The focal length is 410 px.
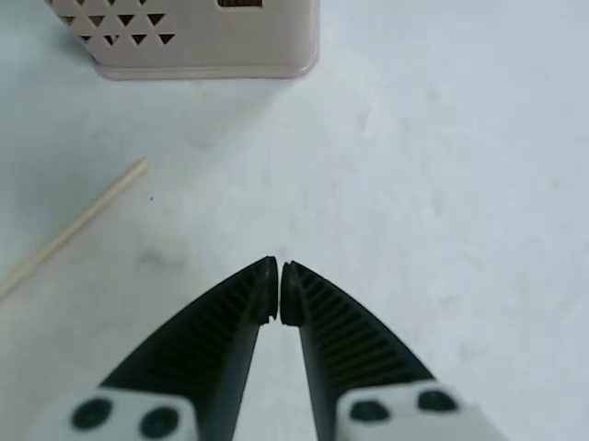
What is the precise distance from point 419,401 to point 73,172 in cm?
24.4

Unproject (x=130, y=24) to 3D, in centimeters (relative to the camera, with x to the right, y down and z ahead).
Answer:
(-9.1, -10.3, 21.8)

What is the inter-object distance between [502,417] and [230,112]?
0.728 feet

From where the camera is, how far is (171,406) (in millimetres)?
74

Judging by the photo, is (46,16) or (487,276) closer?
(487,276)

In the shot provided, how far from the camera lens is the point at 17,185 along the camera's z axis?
25.0 cm

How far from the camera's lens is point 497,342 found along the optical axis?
0.211 metres

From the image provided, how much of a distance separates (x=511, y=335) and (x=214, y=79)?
224 mm

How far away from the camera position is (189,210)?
0.786ft

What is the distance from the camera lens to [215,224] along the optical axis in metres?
0.236

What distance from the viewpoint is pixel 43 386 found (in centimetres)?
21.7

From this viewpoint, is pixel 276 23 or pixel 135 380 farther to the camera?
pixel 276 23

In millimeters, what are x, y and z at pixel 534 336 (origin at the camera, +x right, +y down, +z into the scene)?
(117, 59, 211)

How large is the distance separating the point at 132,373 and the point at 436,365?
6.56 inches

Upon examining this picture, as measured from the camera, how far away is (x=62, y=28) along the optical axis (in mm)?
281

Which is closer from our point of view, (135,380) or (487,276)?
(135,380)

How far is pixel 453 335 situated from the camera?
0.700 feet
